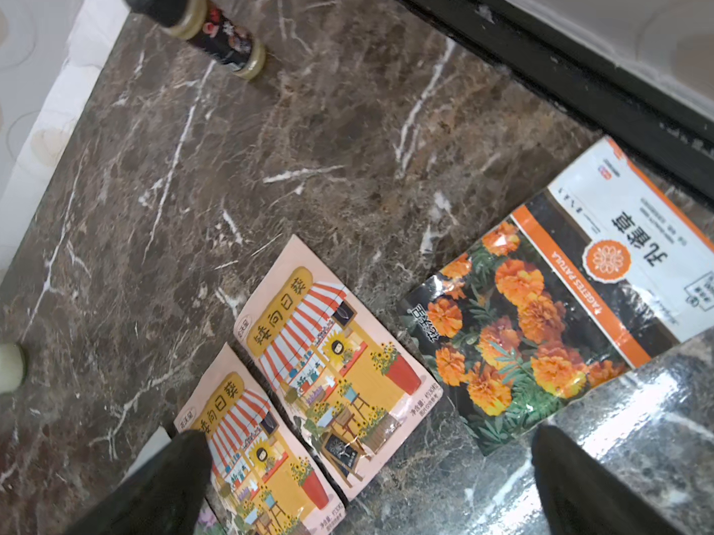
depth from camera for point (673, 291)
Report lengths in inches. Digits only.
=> 7.3
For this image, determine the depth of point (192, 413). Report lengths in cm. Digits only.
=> 34.8
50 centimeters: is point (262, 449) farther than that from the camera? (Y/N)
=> N
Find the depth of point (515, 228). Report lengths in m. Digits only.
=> 0.221
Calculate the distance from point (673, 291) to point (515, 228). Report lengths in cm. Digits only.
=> 9.0
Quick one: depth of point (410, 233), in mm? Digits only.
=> 256
